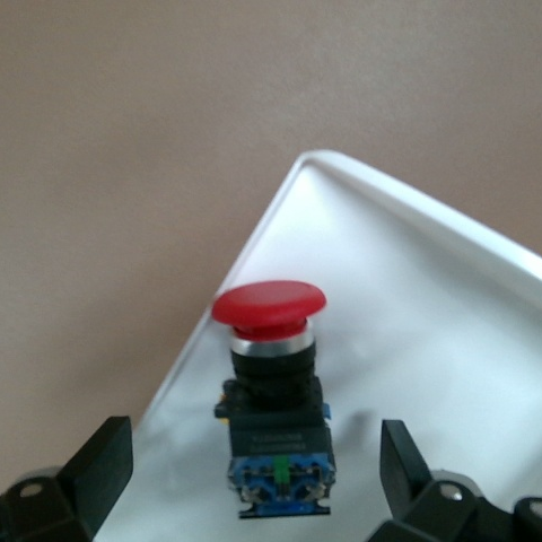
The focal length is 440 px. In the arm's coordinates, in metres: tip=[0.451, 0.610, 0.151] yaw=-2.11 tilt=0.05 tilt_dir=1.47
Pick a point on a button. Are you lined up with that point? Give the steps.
Button: pixel (273, 395)
Going straight down, the gripper lands at: (260, 431)
Error right in the image: about 0.006 m
Error up in the image: about 0.020 m
Image right, in the arm's axes = (cos(yaw), sin(yaw)) = (cos(-2.11), sin(-2.11)) = (-0.513, -0.858)
Image up, in the arm's axes = (-sin(yaw), cos(yaw)) = (0.858, -0.513)
Move = error right * image right + error up * image up = 0.006 * (-0.513, -0.858) + 0.020 * (0.858, -0.513) = (0.014, -0.015) m
Goal = tip + move = (0.451, 0.610) + (0.014, -0.015) = (0.465, 0.595) m
Distance to move = sqrt(0.014^2 + (-0.015)^2) = 0.021 m
Lined up (within 0.02 m)? 0.021 >= 0.02, so no
